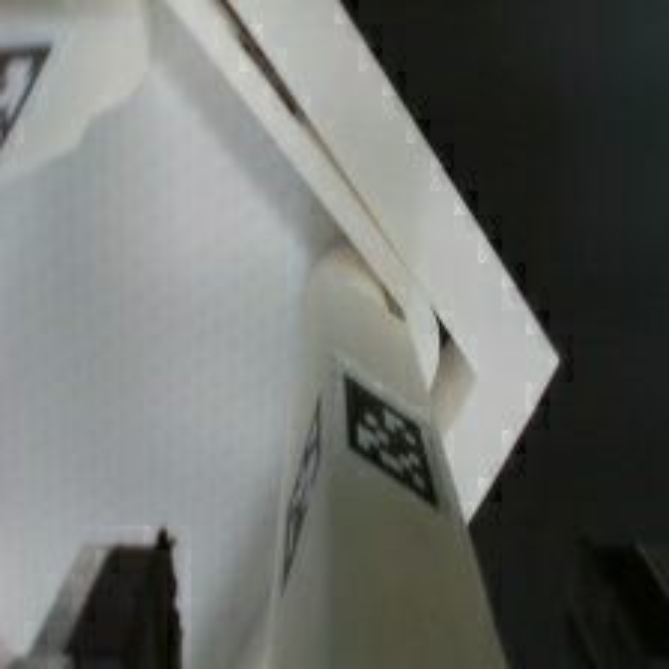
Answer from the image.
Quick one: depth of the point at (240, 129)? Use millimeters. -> ~169 millimeters
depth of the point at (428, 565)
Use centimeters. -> ~7.8 centimeters
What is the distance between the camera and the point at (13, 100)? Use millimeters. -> ~96 millimeters
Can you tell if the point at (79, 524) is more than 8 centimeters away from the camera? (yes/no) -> yes
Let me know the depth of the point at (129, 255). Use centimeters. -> ~17.5 centimeters
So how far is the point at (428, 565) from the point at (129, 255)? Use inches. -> ~5.5 inches
